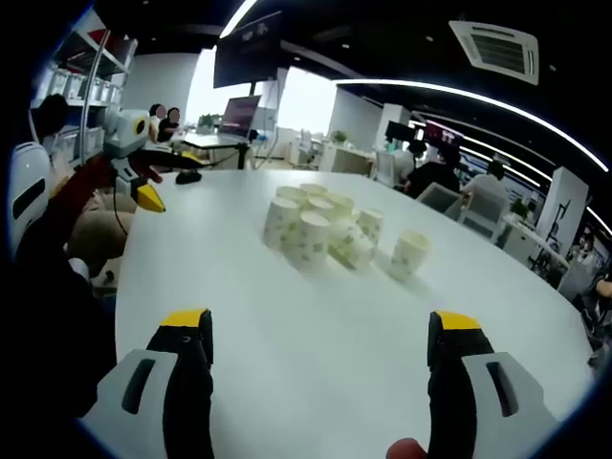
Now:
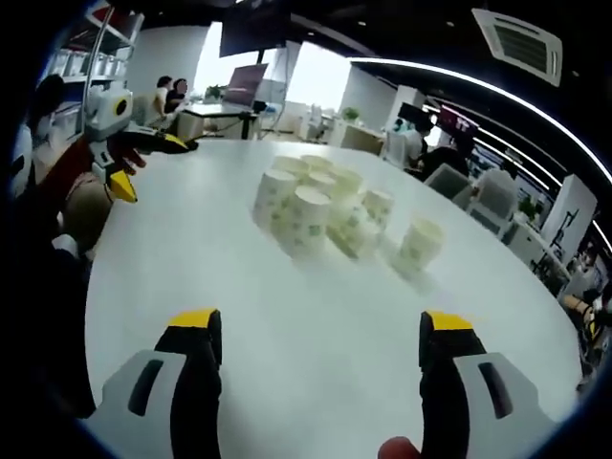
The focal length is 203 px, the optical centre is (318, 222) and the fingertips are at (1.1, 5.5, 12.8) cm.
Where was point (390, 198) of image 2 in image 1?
[381, 216]
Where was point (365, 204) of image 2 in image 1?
[359, 223]
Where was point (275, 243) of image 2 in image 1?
[284, 260]
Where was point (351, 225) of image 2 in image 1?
[347, 242]
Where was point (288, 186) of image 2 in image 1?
[293, 213]
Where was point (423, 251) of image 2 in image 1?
[409, 258]
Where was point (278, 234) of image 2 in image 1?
[287, 252]
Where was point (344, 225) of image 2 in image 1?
[341, 242]
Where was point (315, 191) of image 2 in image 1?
[315, 215]
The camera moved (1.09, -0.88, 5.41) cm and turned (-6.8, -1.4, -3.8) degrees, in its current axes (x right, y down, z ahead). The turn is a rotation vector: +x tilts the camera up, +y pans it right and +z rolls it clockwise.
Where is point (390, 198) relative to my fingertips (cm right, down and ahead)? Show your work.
Same point in image 1: (381, 216)
Lens distortion: small
With the camera's turn undone = (381, 216) rotated by (6.8, 1.4, 3.8) degrees = (388, 196)
Shift in x = 388 - 390 = -2 px, too small to triangulate
Depth: about 34.2 cm
Right of the camera: about 12.8 cm
Down from the camera: about -4.3 cm
Offset = (right, down, depth) - fingertips = (12.8, -4.3, 34.2) - (1.1, 5.5, 12.8) = (11.7, -9.8, 21.4) cm
Between the fingers? no
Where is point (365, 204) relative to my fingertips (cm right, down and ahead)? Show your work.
Same point in image 1: (359, 223)
Lens distortion: small
With the camera's turn undone = (359, 223) rotated by (6.8, 1.4, 3.8) degrees = (365, 202)
Shift in y = 202 - 204 = -2 px, too small to triangulate
Depth: about 35.8 cm
Right of the camera: about 8.5 cm
Down from the camera: about -3.3 cm
Offset = (right, down, depth) - fingertips = (8.5, -3.3, 35.8) - (1.1, 5.5, 12.8) = (7.4, -8.8, 23.0) cm
Between the fingers? no
